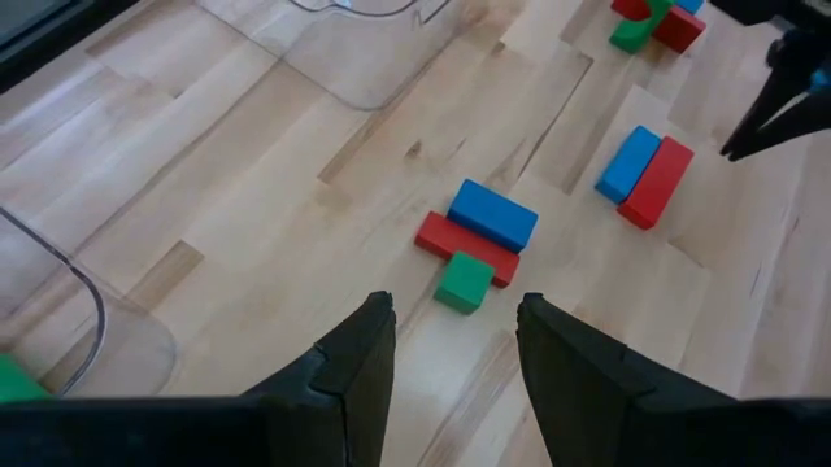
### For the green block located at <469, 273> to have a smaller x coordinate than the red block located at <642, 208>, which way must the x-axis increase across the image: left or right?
right

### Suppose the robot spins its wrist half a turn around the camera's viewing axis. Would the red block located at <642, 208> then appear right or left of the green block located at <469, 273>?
left

